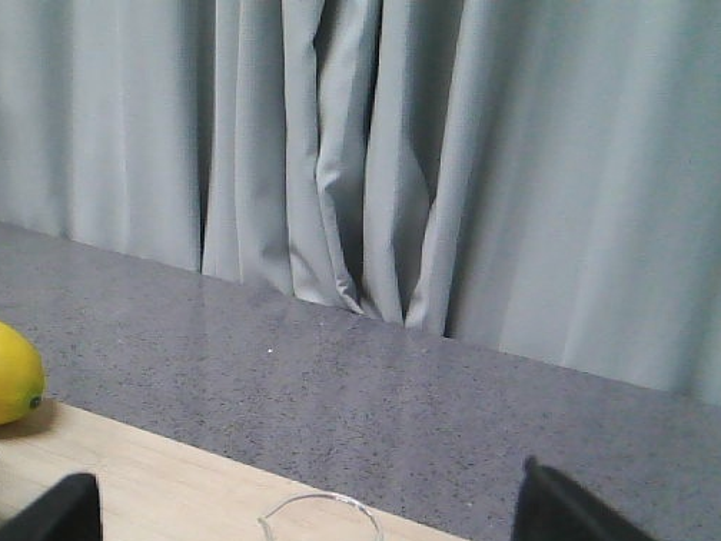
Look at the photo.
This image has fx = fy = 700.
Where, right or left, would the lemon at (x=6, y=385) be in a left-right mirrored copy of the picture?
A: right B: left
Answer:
A
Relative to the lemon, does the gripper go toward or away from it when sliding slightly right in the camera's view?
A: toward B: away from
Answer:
B
